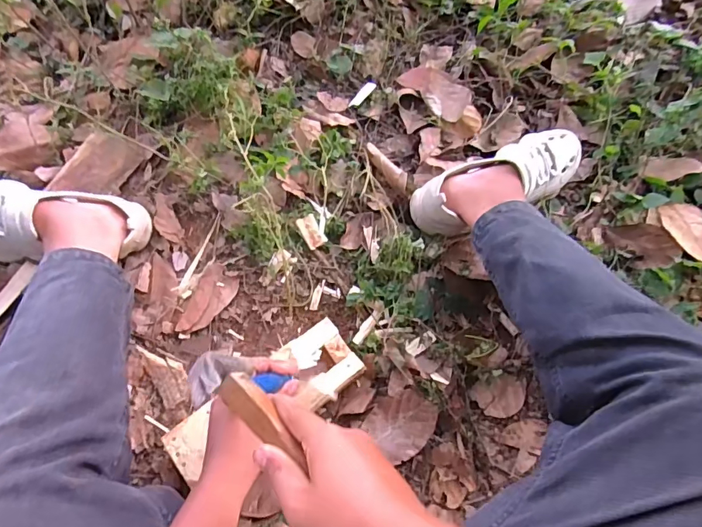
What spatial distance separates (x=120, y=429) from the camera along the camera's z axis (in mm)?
504

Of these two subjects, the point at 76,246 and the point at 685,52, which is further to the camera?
the point at 685,52

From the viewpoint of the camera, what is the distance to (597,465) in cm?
39.7

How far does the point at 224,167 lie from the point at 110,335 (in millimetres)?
343

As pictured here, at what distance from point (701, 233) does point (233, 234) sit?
720mm

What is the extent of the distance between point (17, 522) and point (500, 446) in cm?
54.8

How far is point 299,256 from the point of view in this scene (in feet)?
2.423

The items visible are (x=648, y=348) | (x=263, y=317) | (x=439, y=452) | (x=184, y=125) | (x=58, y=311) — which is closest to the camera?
(x=648, y=348)

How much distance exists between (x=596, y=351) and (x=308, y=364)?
0.349 meters

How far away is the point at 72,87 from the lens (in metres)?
0.838

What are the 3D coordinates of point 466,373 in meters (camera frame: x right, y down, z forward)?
(0.164, 0.156, 0.669)

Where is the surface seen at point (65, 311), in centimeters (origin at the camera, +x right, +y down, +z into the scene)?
(-31.8, 5.3, 52.4)

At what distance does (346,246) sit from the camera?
74.7 centimetres

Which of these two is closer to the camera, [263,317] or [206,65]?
[263,317]

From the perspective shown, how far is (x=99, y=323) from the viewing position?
0.546 m

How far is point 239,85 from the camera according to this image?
0.808 meters

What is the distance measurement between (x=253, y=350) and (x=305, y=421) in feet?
1.217

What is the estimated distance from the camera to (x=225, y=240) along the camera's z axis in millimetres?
760

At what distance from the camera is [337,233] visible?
2.449 feet

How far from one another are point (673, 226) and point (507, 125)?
30.3 centimetres

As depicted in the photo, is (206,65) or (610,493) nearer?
(610,493)

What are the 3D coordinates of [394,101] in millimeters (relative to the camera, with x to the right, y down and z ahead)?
(78, -291, 846)

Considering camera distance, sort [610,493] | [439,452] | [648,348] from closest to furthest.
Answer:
[610,493] < [648,348] < [439,452]
